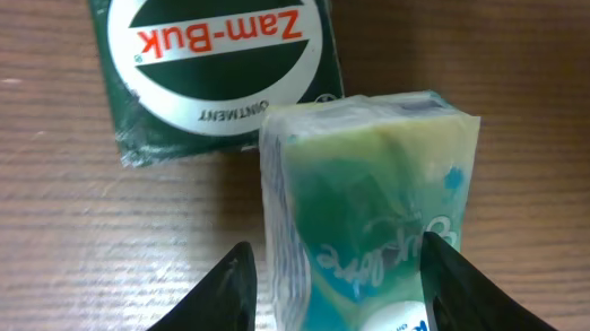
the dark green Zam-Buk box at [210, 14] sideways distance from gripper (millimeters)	32 left
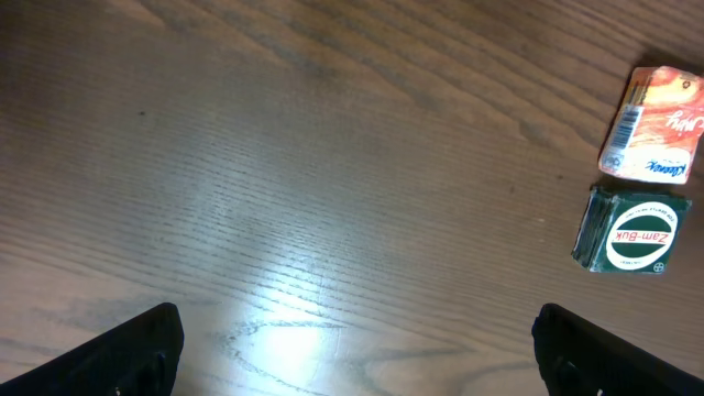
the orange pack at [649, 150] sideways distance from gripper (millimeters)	201 right
